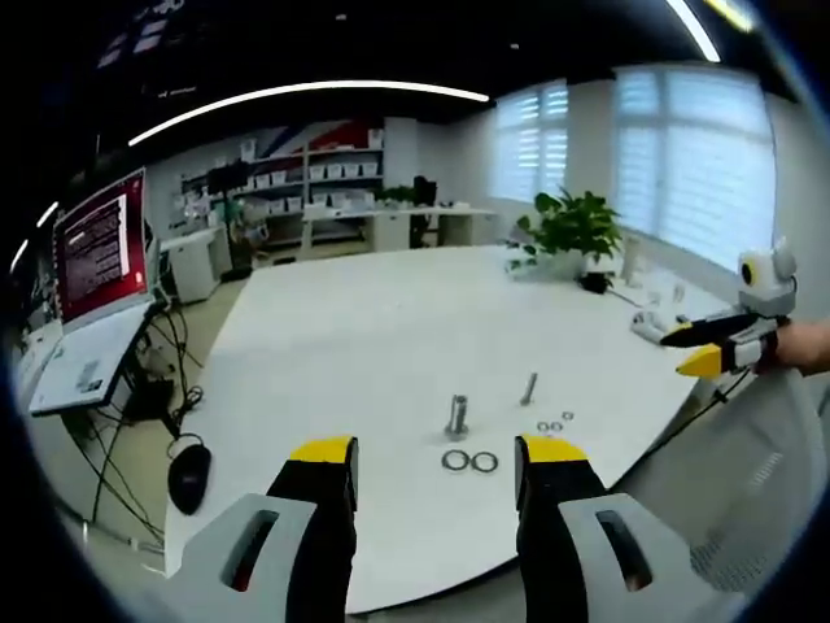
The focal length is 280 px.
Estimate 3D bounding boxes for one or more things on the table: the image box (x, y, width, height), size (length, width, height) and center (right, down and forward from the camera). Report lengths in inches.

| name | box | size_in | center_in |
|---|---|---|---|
| metal bolt | [445, 395, 23, 46] | [1.0, 0.5, 2.5] | [2.1, 5.5, 13.2] |

